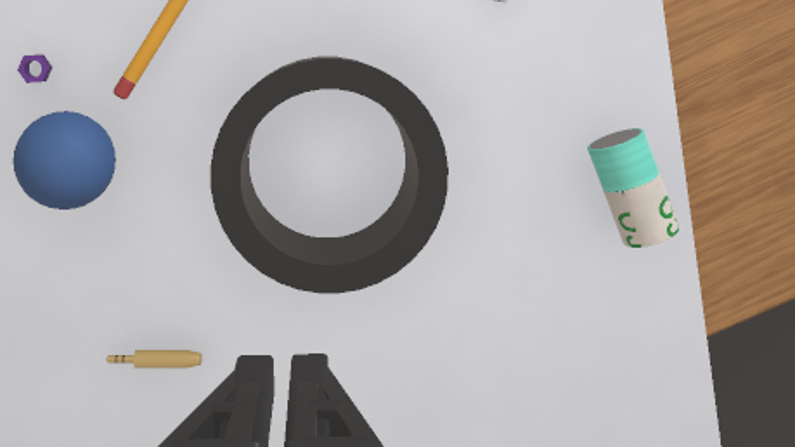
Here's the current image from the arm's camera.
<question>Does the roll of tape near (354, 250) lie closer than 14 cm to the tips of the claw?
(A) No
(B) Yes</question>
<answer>A</answer>
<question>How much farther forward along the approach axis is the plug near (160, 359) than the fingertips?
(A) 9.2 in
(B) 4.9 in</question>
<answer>A</answer>
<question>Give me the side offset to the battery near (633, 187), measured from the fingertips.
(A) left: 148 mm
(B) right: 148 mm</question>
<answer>B</answer>
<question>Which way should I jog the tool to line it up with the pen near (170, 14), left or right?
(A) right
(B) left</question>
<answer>B</answer>
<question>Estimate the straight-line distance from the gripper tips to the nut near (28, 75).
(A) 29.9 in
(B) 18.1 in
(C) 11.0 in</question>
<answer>C</answer>
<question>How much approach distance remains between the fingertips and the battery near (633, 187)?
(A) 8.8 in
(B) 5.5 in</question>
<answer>A</answer>
